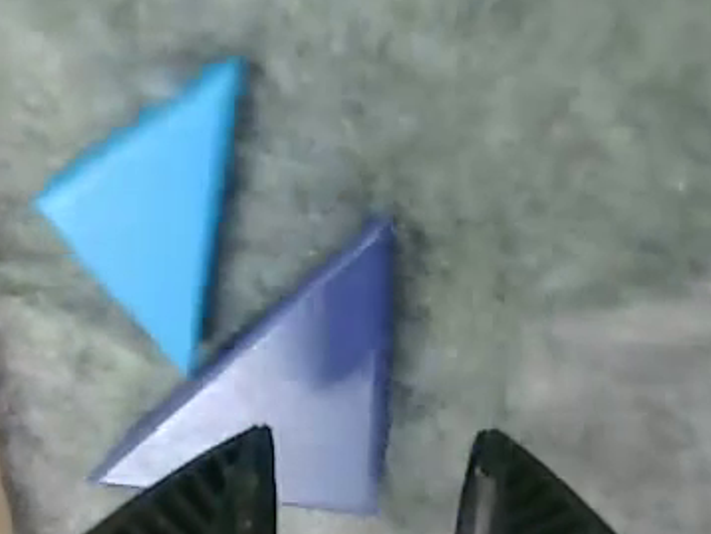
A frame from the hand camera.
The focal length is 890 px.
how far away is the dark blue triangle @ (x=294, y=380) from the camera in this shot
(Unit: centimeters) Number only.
13.3
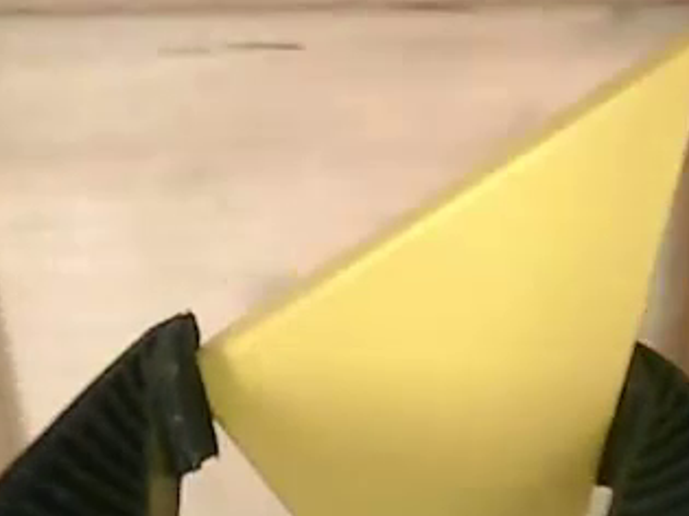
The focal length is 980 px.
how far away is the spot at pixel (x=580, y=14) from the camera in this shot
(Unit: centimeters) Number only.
12.4
